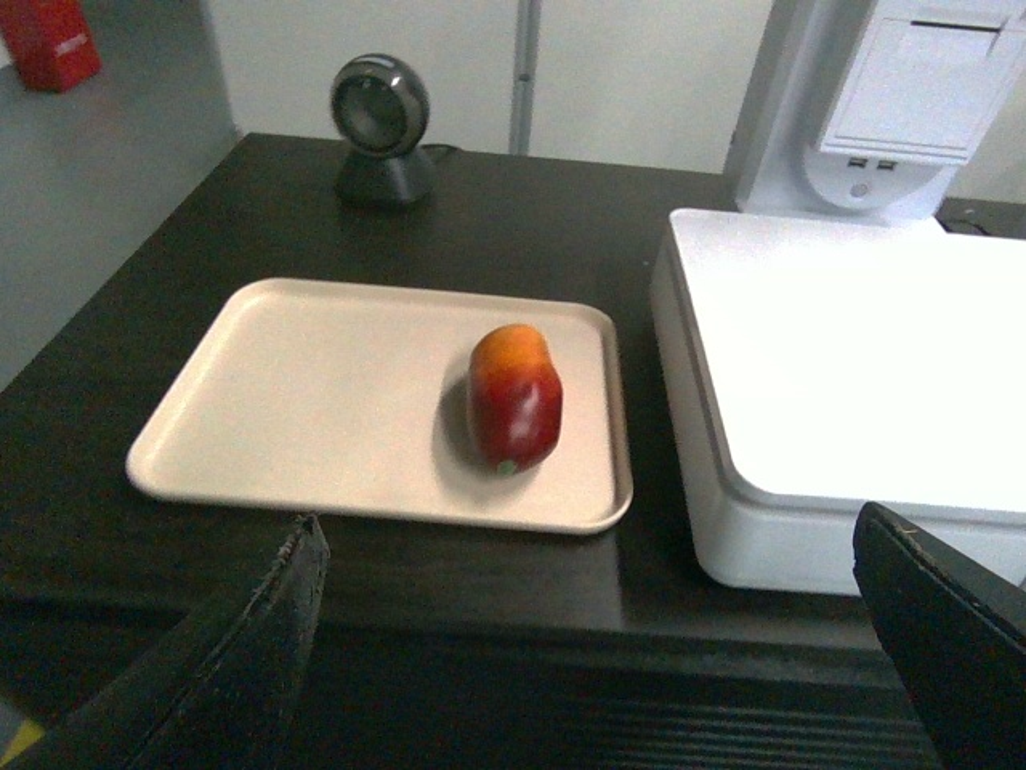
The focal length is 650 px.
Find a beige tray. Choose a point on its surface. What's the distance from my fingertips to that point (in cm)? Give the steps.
Where the fingertips would meet: pixel (585, 544), depth ~ 10.0 cm
Beige tray: pixel (289, 401), depth ~ 43.2 cm
Ahead = object depth - fingertip depth = 43.2 - 10.0 = 33.2 cm
Right of the fingertips ~ -17.1 cm
Down from the fingertips ~ -2.1 cm
Total distance = sqrt(ahead**2 + right**2 + down**2) = sqrt(33.2**2 + (-17.1)**2 + (-2.1)**2) = 37.4 cm
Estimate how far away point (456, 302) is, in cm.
52.0
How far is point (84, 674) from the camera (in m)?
0.37
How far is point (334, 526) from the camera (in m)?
0.37
